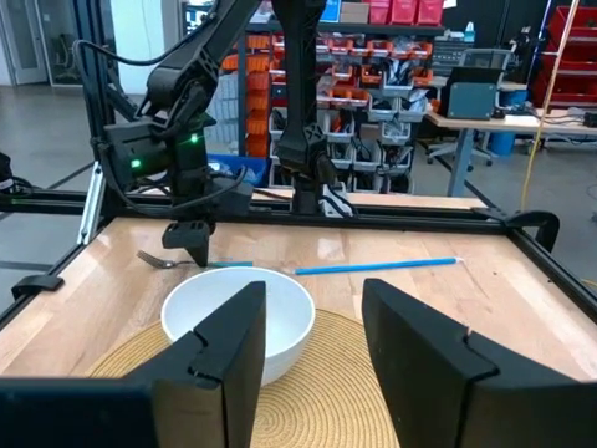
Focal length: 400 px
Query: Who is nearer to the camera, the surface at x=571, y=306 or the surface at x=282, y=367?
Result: surface at x=282, y=367
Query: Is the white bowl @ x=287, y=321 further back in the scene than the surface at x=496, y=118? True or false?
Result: false
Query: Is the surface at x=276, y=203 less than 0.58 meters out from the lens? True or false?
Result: false
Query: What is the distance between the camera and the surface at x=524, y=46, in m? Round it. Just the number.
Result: 3.7
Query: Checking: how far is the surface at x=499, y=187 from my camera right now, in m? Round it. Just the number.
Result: 3.4
